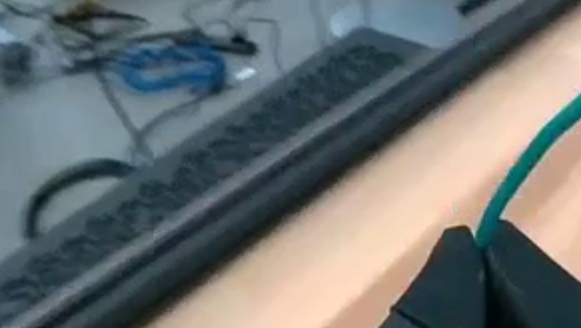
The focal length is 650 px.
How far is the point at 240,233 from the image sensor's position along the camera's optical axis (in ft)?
0.901

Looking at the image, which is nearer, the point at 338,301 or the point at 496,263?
the point at 496,263

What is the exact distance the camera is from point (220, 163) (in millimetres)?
630

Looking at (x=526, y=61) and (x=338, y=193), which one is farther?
(x=526, y=61)

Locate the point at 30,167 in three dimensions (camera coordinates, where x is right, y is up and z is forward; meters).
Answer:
(-0.605, -0.005, 1.681)

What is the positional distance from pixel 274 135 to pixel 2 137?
1.347 m

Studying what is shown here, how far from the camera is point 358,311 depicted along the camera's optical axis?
24.6 centimetres

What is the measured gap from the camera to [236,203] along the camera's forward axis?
0.922 ft

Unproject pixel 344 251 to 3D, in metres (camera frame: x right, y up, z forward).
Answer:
(0.023, -0.036, 0.271)

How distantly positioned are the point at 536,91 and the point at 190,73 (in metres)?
1.615

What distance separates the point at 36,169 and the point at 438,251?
1.691m

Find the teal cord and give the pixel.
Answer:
(494, 215)

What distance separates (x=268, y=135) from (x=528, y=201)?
40.0 cm

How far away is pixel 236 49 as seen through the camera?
196.7 centimetres

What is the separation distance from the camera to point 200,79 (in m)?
1.864

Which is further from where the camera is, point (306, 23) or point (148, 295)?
point (306, 23)

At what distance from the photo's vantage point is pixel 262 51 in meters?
1.949

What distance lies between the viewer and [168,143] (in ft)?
5.448
